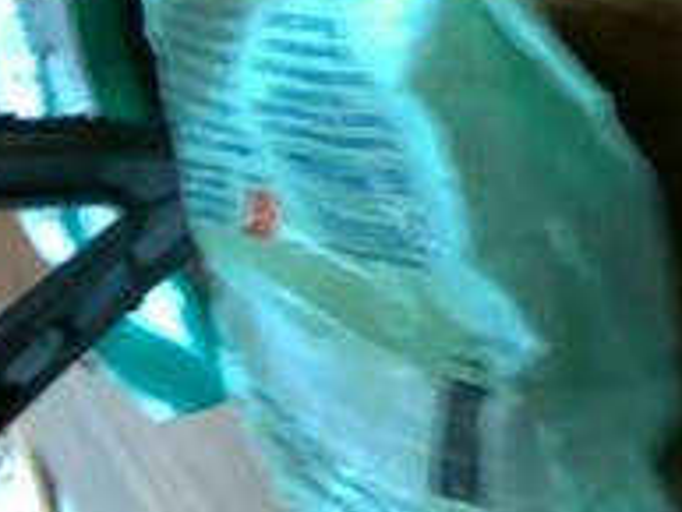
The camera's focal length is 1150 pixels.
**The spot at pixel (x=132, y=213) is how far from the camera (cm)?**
Somewhere near 18.1 centimeters.

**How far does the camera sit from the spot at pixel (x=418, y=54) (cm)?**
Close to 9.1 centimeters.

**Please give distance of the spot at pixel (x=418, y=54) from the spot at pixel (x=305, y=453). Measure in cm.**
My estimate is 5.8 centimeters.

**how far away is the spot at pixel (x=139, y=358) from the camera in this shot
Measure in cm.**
The camera is 28.5 centimeters from the spot at pixel (x=139, y=358).

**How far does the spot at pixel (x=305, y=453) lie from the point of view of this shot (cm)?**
13.4 centimeters, roughly.

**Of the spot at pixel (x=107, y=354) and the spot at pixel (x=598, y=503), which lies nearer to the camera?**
The spot at pixel (x=598, y=503) sits closer.

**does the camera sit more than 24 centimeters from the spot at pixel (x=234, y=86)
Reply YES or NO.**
NO

